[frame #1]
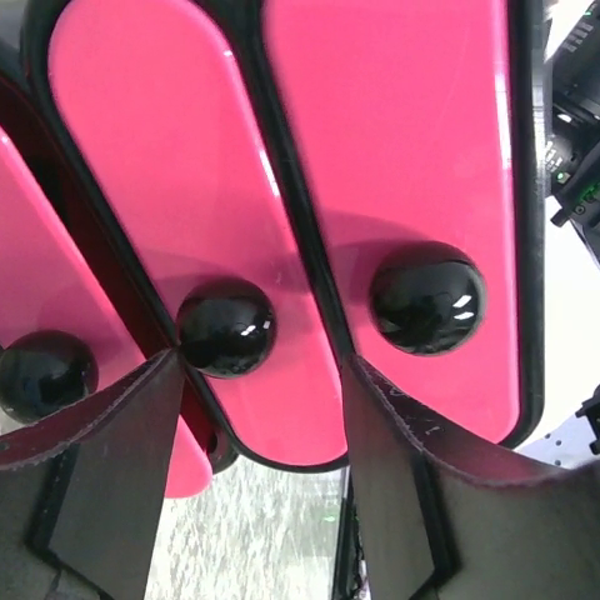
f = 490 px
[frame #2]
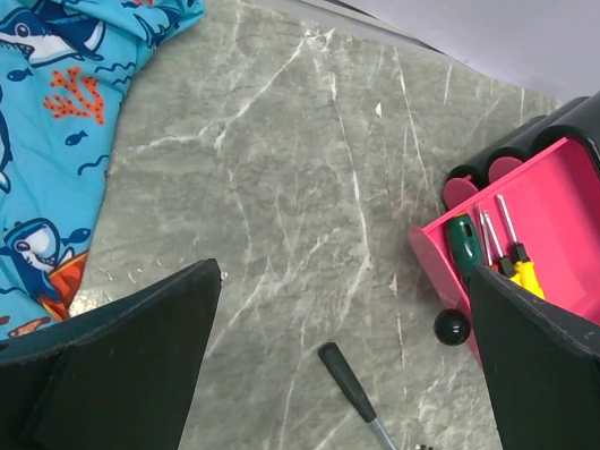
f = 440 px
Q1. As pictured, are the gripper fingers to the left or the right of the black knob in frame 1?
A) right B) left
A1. A) right

